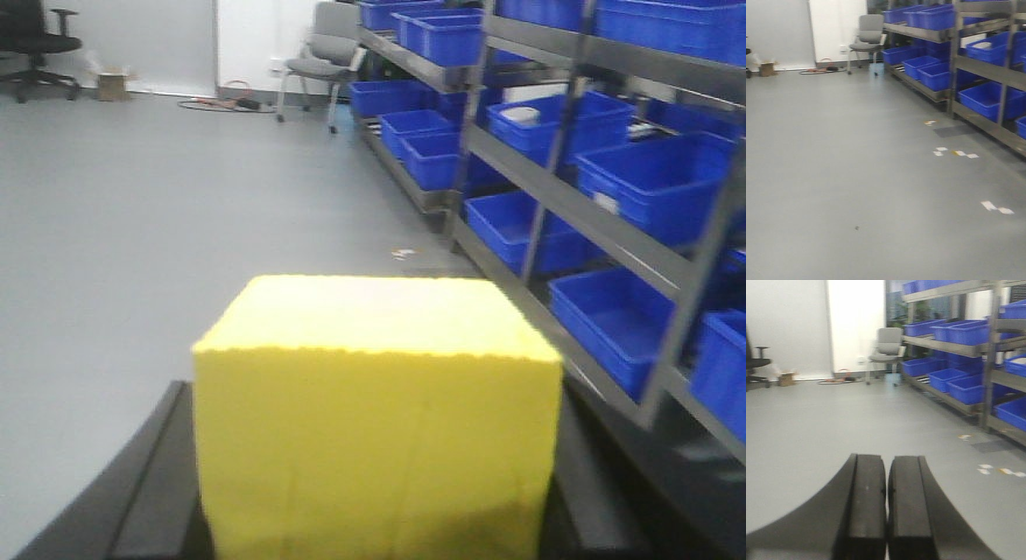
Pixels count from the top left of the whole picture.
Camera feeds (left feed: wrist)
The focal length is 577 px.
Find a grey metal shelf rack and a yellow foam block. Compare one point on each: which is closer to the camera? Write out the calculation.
Grey metal shelf rack: pixel (558, 151), depth ~ 169.8 cm
Yellow foam block: pixel (381, 420), depth ~ 7.8 cm
Comparison: 7.8 < 169.8
Closer: yellow foam block
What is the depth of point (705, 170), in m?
1.62
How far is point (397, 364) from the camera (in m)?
0.08
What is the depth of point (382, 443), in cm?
7.9
